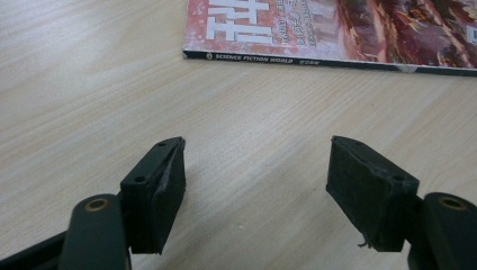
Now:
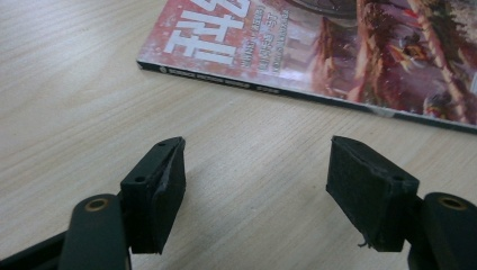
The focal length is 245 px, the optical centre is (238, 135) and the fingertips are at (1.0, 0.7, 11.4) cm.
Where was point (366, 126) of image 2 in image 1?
[373, 93]
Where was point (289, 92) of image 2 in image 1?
[329, 62]
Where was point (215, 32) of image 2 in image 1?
[246, 15]
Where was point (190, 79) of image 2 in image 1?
[235, 62]
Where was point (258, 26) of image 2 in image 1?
[282, 6]
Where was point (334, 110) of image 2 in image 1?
[358, 75]
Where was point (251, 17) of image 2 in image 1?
out of view
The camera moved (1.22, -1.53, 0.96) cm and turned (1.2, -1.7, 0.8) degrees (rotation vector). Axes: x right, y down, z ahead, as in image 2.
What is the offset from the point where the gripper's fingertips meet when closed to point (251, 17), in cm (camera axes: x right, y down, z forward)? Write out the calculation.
In image 1: out of view, so can't triangulate
Estimated depth ≈ 16.4 cm
Right of the camera = (x - centre x) · depth / focal length = (251 - 238) · 16.4 / 245 = 0.9 cm
Down from the camera = (y - centre y) · depth / focal length = (17 - 135) · 16.4 / 245 = -7.9 cm
From the fingertips = (right, down, depth) - fingertips = (0.9, -7.9, 16.4) - (1.0, 0.7, 11.4) = (-0.1, -8.6, 5.0) cm
Between the fingers? no
